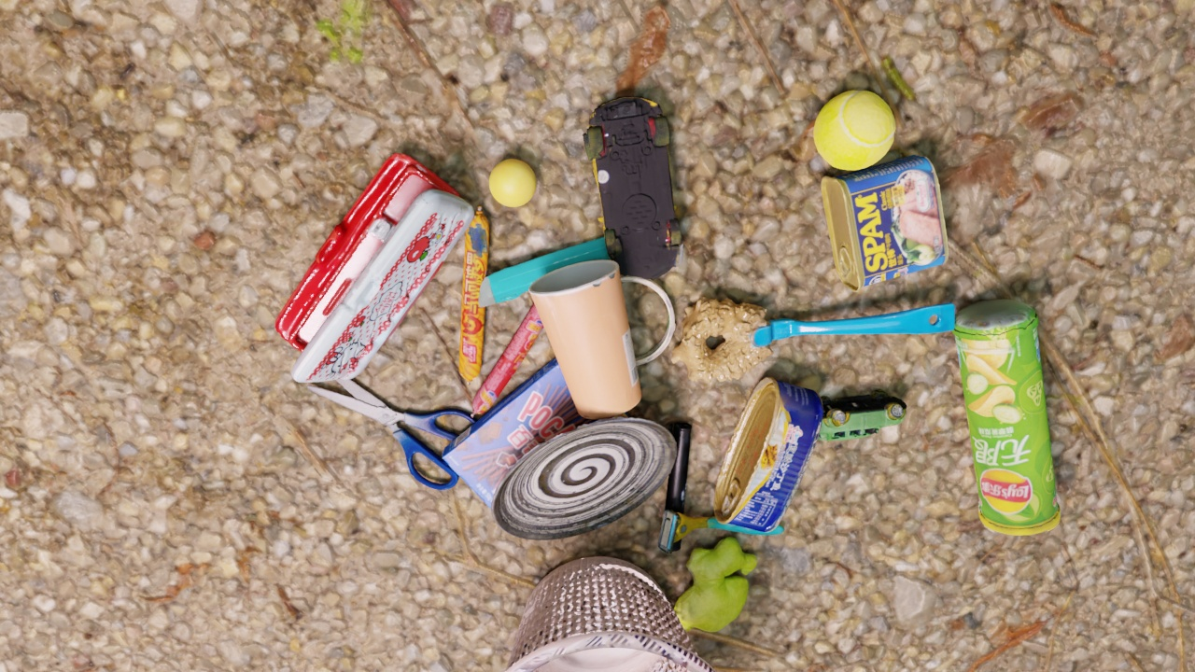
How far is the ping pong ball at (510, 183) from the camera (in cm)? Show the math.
Edge pixels: (512, 158), (512, 207)
Actual size across the view ≈ 4.2 cm
Size in the image = 207 - 158 = 49 px
Focal length ≈ 860 px
Depth = focal length * actual size / size in the image = 860 * 4.2 / 49 = 73.7 cm
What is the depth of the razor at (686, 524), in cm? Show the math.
Edge pixels: (662, 518), (781, 533)
Actual size across the view ≈ 11.7 cm
Size in the image = sqrt((781 - 662)^2 + (533 - 518)^2) = 120 px
Depth = focal length * actual size / size in the image = 860 * 11.7 / 120 = 83.8 cm
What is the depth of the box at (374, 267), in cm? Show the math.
Edge pixels: (438, 177), (295, 381)
Actual size across the view ≈ 20.9 cm
Size in the image = sqrt((438 - 295)^2 + (381 - 177)^2) = 249 px
Depth = focal length * actual size / size in the image = 860 * 20.9 / 249 = 72.2 cm
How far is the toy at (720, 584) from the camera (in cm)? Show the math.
Edge pixels: (730, 535), (702, 631)
Actual size across the view ≈ 9.9 cm
Size in the image = sqrt((730 - 702)^2 + (631 - 535)^2) = 100 px
Depth = focal length * actual size / size in the image = 860 * 9.9 / 100 = 85.1 cm
